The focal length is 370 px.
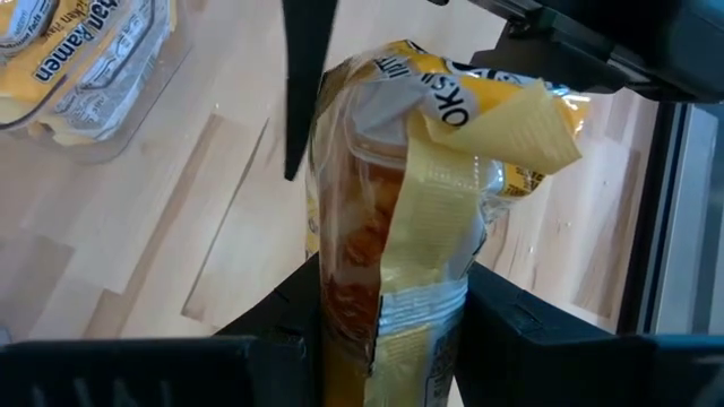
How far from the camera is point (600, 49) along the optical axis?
4.75 inches

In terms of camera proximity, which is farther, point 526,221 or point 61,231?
point 526,221

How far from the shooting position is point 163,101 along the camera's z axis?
296mm

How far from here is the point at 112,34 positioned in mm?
203

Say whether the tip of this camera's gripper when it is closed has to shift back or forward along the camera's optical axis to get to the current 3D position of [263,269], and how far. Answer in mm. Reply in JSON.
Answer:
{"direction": "forward", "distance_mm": 179}

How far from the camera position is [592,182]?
0.357 metres

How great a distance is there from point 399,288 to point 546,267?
0.316 meters

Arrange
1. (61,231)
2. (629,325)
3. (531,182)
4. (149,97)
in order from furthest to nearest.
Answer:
(629,325)
(149,97)
(61,231)
(531,182)

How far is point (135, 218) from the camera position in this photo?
277 mm

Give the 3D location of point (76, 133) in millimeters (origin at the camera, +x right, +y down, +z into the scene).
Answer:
(-193, -48, 247)

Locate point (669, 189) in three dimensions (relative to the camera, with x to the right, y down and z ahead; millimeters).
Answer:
(302, -15, 356)

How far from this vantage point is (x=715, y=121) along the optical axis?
15.16 inches

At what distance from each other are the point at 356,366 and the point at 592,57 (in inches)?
4.65

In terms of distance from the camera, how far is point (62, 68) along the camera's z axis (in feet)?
0.619

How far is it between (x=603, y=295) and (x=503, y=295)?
33.6 cm

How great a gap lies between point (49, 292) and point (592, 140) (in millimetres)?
483

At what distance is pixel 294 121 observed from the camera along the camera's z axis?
4.57 inches

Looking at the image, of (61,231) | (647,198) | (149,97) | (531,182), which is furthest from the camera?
(647,198)

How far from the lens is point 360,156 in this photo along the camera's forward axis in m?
0.061

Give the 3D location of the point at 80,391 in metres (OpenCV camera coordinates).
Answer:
(-0.026, 0.017, 0.034)

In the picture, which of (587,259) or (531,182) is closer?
(531,182)

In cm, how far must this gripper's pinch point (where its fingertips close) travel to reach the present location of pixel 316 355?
4.6

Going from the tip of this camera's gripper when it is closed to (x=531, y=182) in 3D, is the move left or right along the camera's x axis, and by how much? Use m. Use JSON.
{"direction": "right", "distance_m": 0.019}

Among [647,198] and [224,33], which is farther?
[647,198]

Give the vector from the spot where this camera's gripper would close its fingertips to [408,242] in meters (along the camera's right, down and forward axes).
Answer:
(-0.002, -0.012, -0.047)

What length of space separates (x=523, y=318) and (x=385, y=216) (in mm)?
31

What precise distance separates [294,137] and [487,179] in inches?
2.90
